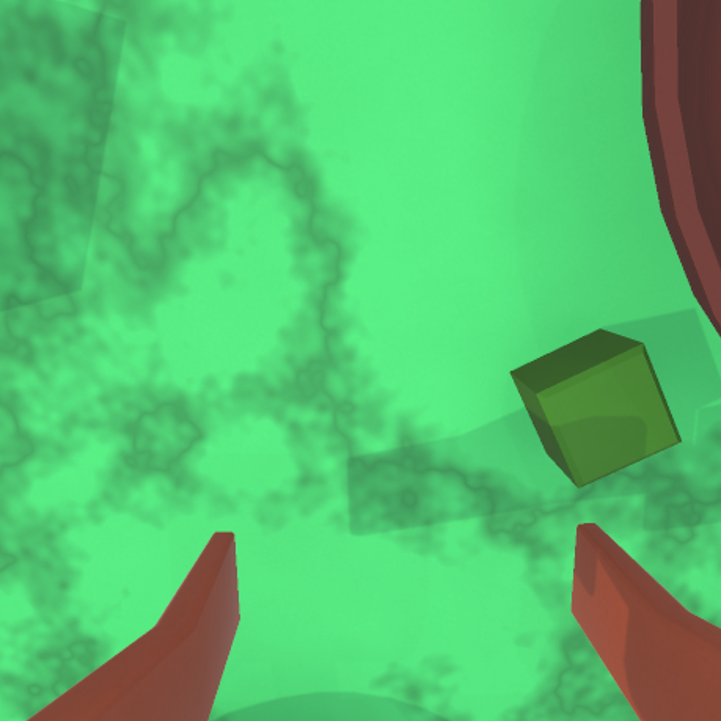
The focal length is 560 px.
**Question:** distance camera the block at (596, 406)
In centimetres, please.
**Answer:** 11.1 cm

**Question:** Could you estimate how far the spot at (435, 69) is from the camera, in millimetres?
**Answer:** 120 mm

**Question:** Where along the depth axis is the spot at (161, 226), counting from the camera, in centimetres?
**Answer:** 12.6 cm

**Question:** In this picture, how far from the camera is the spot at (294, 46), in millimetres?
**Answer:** 119 mm

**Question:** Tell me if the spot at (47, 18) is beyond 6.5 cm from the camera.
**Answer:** Yes

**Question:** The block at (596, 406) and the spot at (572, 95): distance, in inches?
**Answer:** 2.6 in

